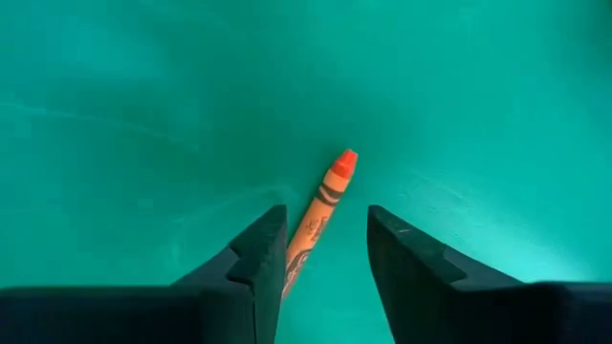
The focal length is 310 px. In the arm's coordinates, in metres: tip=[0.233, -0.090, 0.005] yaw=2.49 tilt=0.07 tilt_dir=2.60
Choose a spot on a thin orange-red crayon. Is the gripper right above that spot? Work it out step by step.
Thin orange-red crayon: pixel (338, 175)
Going straight down, the gripper lands at: (330, 210)
Error right in the picture ≈ 0.002 m
Error up in the picture ≈ 0.014 m
Picture right, in the arm's axes = (cos(yaw), sin(yaw)) = (cos(2.49), sin(2.49)) = (-0.795, 0.606)
Picture up, in the arm's axes = (-sin(yaw), cos(yaw)) = (-0.606, -0.795)
Move = error right × picture right + error up × picture up = 0.002 × (-0.795, 0.606) + 0.014 × (-0.606, -0.795) = (-0.010, -0.010) m
New position = tip + move = (0.233, -0.090) + (-0.010, -0.010) = (0.223, -0.100) m
Distance to move = √((-0.010)² + (-0.010)²) = 0.014 m
Lined up (within 0.02 m)? 0.014 < 0.02, so yes
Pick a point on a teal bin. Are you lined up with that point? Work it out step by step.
Teal bin: pixel (187, 104)
Going straight down, the gripper lands at: (330, 210)
Error right in the picture ≈ -0.049 m
Error up in the picture ≈ 0.039 m
Picture right, in the arm's axes = (cos(yaw), sin(yaw)) = (cos(2.49), sin(2.49)) = (-0.795, 0.606)
Picture up, in the arm's axes = (-sin(yaw), cos(yaw)) = (-0.606, -0.795)
Move = error right × picture right + error up × picture up = -0.049 × (-0.795, 0.606) + 0.039 × (-0.606, -0.795) = (0.015, -0.061) m
New position = tip + move = (0.233, -0.090) + (0.015, -0.061) = (0.248, -0.151) m
Distance to move = √(0.015² + (-0.061)²) = 0.063 m
Lined up (within 0.02 m)? 0.063 ≥ 0.02, so no
